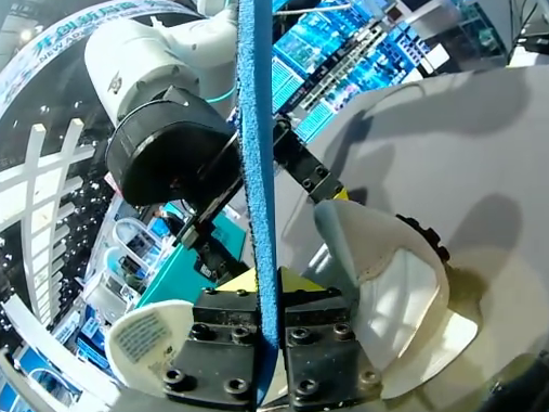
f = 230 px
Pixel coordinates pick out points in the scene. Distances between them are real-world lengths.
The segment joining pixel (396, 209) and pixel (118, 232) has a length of 6.156 m.
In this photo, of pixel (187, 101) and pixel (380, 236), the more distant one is pixel (187, 101).
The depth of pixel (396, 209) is 0.228 m.
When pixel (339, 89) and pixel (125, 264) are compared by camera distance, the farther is pixel (125, 264).
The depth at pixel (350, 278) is 0.086 m.
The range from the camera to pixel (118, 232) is 4.798 m.
